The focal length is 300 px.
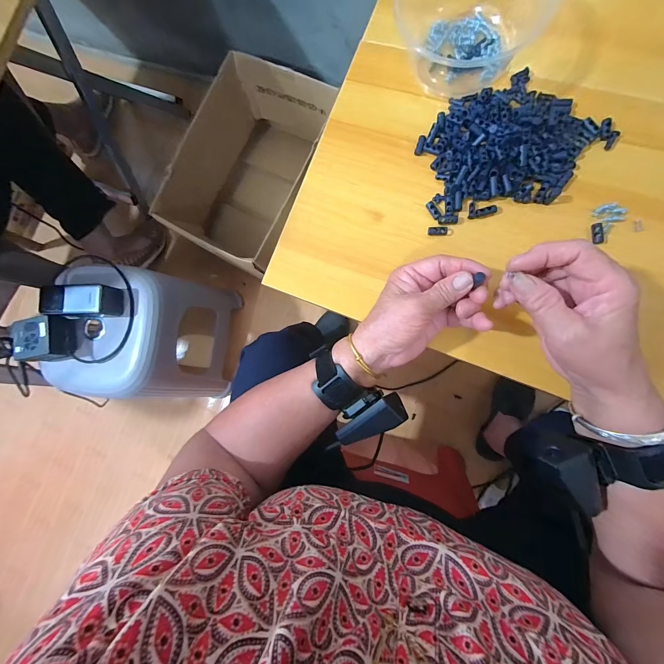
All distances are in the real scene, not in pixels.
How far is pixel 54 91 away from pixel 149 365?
876 millimetres

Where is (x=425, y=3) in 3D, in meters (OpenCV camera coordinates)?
(0.098, -0.344, 0.313)

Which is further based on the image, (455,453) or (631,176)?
(455,453)

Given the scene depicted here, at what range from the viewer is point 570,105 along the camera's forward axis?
0.920 feet

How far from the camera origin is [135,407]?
32.53 inches

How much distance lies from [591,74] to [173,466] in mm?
537

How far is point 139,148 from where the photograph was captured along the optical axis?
3.195ft

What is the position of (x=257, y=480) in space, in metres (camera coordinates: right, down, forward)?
(-0.071, 0.142, 0.285)

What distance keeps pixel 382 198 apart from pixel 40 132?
839 millimetres

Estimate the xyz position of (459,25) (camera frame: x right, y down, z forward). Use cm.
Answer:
(12.9, -31.1, 30.3)

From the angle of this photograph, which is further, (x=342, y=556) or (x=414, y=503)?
(x=414, y=503)

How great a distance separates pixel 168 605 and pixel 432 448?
0.67 metres

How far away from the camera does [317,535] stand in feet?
0.65

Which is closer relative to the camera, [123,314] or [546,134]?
[546,134]

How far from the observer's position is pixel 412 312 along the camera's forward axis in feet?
0.77

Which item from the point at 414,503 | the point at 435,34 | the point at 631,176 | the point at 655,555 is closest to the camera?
the point at 655,555

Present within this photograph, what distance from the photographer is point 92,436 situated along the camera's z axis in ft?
2.70

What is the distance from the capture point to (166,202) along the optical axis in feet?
2.22

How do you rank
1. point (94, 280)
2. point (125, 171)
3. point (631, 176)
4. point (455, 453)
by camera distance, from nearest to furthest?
1. point (631, 176)
2. point (94, 280)
3. point (455, 453)
4. point (125, 171)

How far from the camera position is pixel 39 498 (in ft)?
2.73

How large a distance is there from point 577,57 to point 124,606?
54.0 centimetres

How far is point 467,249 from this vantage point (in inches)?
12.00

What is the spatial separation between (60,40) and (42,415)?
2.863 feet
